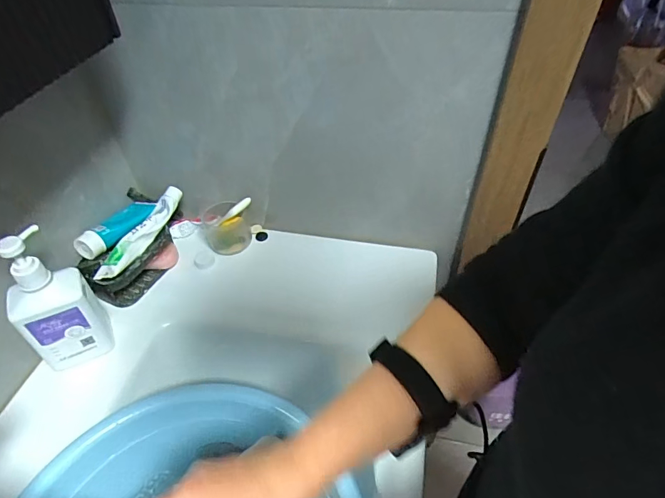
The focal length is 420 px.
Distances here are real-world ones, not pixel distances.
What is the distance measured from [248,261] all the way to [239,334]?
13.5cm

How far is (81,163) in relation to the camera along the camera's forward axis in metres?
0.640

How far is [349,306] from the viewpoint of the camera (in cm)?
64.9

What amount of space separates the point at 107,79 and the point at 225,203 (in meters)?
0.244

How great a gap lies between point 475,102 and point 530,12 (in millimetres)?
120

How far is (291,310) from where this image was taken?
616 millimetres

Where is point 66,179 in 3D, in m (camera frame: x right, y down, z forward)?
(-0.409, -0.108, 0.637)

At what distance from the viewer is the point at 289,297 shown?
64.0cm

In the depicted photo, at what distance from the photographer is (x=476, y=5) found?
1.426 feet

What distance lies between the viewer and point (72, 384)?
555mm

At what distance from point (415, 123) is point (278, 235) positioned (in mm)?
304

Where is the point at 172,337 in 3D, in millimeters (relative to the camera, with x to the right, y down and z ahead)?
(-233, 129, 604)

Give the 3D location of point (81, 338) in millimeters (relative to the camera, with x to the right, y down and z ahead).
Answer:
(-324, 116, 533)

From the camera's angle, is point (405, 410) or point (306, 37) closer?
point (405, 410)

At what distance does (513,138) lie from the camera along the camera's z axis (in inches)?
19.94

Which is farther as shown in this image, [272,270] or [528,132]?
[272,270]

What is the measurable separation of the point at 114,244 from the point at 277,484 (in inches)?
18.80

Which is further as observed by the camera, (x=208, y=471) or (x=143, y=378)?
(x=143, y=378)

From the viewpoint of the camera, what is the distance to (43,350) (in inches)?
20.39

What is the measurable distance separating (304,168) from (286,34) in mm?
189

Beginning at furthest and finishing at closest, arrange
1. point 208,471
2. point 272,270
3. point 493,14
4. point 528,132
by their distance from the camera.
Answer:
point 272,270 → point 528,132 → point 493,14 → point 208,471

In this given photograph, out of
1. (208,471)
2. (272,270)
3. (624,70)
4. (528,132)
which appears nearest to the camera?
(208,471)

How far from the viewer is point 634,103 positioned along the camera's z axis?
2.276 metres
